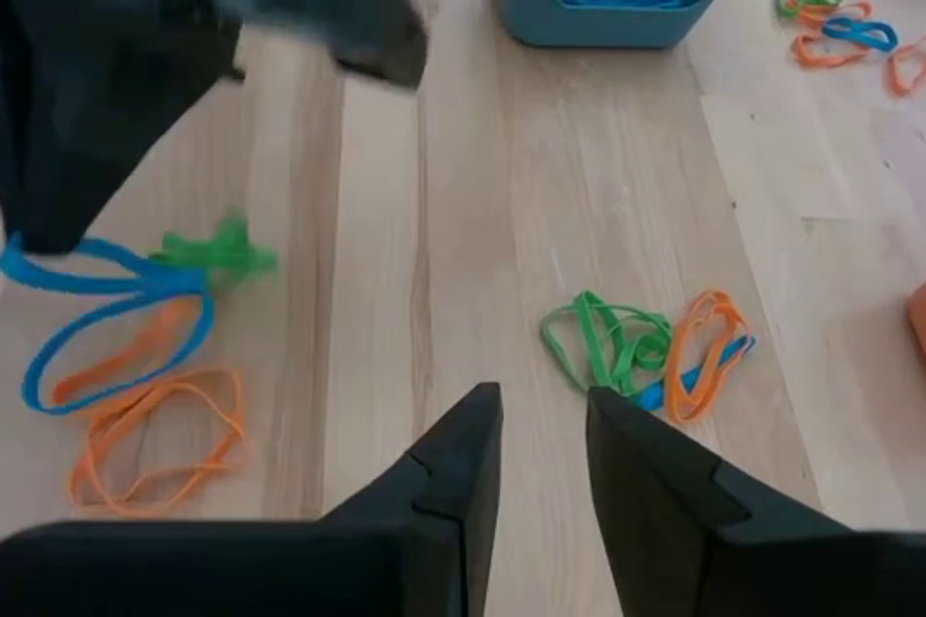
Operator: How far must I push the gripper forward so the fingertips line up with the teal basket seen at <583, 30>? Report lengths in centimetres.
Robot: 30.2 cm
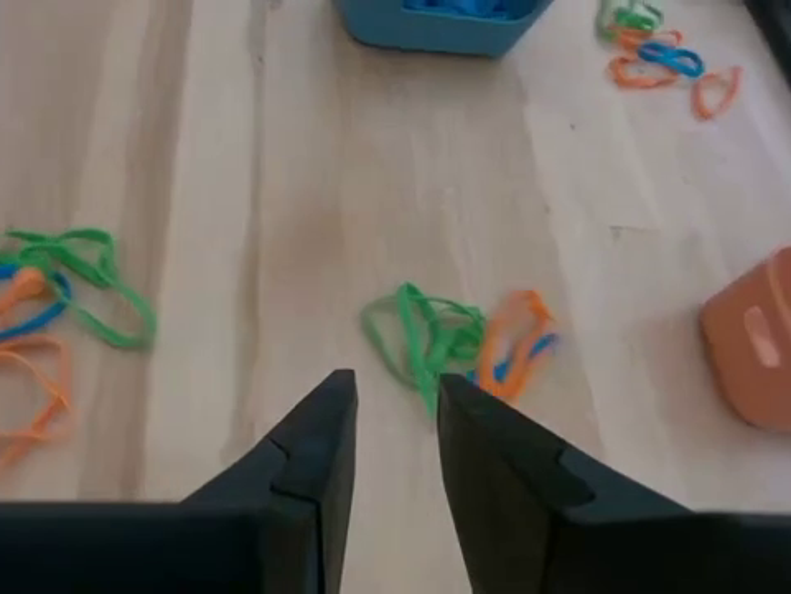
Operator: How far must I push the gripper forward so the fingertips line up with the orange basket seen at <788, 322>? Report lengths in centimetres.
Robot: 16.2 cm
